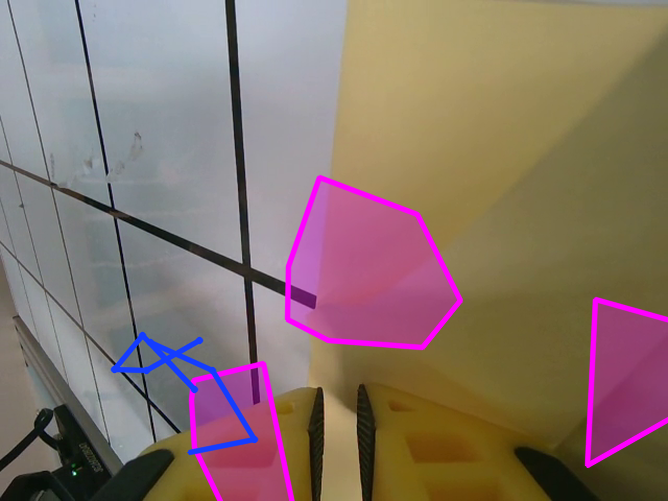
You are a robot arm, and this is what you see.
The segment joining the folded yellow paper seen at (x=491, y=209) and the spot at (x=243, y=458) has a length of 5.7 cm.
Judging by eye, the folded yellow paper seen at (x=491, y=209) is 6.4 cm from the camera.
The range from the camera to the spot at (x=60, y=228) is 25.7 cm.
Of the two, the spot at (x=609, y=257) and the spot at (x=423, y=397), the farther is the spot at (x=423, y=397).
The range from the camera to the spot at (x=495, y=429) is 6.8 cm.
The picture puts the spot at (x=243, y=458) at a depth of 6.9 cm.
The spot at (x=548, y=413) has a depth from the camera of 6.5 cm.
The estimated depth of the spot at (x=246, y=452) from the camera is 6.9 cm.
